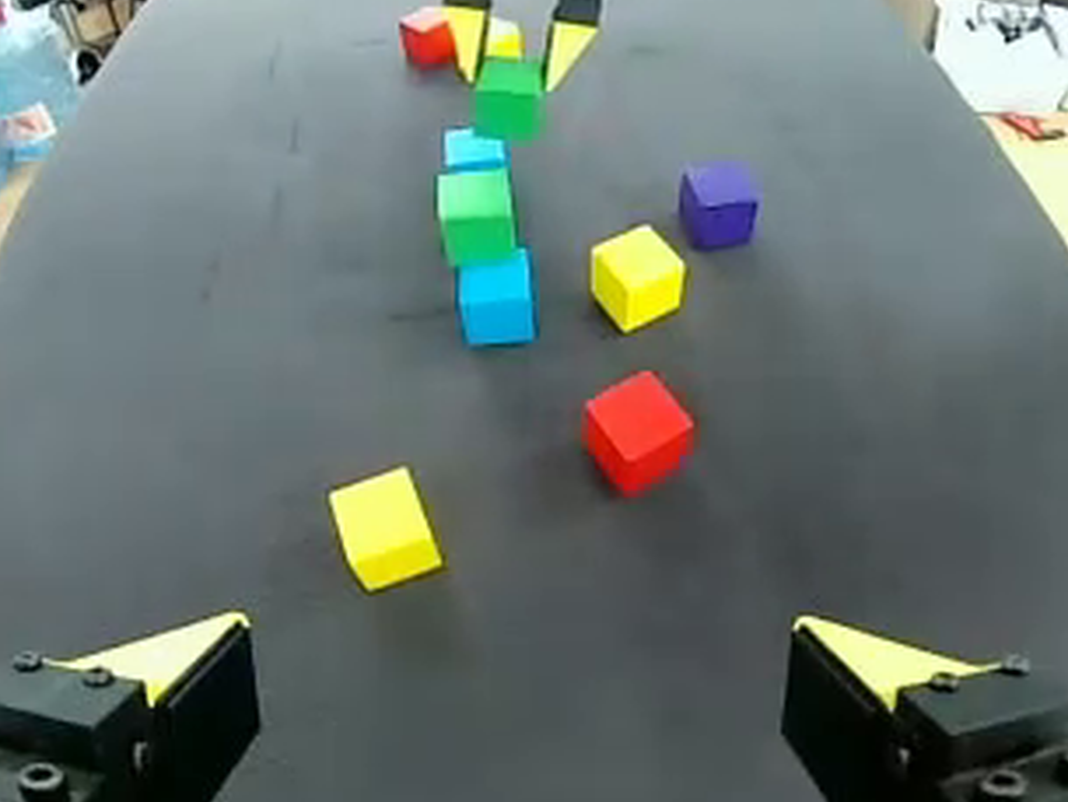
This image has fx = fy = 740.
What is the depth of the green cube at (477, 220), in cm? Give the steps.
Real size: about 3.8 cm
Edge pixels: (470, 174), (484, 261)
Size in the image = sqrt((484 - 470)^2 + (261 - 174)^2) = 88 px
Distance from the camera = focal length * real size / size in the image = 740 * 3.8 / 88 = 32.0 cm
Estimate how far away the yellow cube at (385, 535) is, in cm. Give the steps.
Real size: about 3.7 cm
Edge pixels: (367, 482), (401, 578)
Size in the image = sqrt((401 - 367)^2 + (578 - 482)^2) = 102 px
Distance from the camera = focal length * real size / size in the image = 740 * 3.7 / 102 = 26.8 cm
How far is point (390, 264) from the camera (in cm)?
36.7
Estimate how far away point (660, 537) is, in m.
0.273
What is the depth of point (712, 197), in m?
0.340
